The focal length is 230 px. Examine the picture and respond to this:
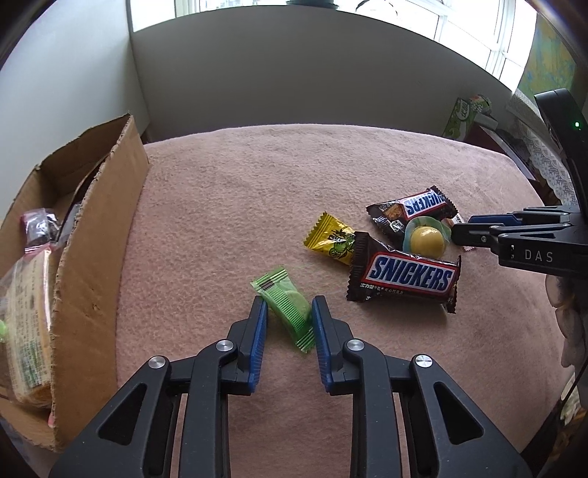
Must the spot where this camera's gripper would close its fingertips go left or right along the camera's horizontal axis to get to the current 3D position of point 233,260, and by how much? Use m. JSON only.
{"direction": "left", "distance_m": 0.036}

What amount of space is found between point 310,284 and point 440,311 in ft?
0.303

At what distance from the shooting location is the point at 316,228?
147 millimetres

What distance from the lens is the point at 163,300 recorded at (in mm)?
121

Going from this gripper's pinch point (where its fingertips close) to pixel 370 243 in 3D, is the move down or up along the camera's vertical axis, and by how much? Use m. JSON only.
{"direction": "up", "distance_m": 0.035}

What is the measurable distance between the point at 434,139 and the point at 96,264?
1.309ft

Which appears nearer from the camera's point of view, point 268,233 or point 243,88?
point 268,233

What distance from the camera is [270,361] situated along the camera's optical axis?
107 mm

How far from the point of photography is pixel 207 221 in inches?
6.12

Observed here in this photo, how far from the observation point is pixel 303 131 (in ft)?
0.753

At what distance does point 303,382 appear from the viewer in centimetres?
10.1

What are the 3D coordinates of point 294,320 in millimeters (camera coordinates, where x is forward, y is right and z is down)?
(112, 2, 39)

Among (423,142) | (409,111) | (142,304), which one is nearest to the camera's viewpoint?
(142,304)

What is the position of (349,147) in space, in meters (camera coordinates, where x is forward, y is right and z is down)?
(0.218, 0.063, -0.103)

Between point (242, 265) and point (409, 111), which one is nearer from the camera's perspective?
point (242, 265)

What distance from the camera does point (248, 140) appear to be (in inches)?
8.52

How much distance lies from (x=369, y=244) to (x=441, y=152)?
23.2 cm

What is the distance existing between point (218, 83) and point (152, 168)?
1.580 feet

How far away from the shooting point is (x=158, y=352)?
10.3 cm

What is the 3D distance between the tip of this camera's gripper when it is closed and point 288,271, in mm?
19

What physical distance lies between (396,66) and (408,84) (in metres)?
0.086

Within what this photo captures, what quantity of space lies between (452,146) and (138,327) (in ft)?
1.390

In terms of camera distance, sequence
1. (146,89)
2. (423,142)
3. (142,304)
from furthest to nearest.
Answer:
1. (146,89)
2. (423,142)
3. (142,304)

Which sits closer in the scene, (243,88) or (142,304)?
(142,304)

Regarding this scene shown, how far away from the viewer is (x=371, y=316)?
0.406 feet

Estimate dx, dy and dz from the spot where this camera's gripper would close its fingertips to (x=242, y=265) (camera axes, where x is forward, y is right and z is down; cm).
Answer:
(0.8, -2.9, -2.2)

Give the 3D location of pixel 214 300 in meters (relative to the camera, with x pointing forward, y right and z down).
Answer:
(0.125, -0.044, 0.033)
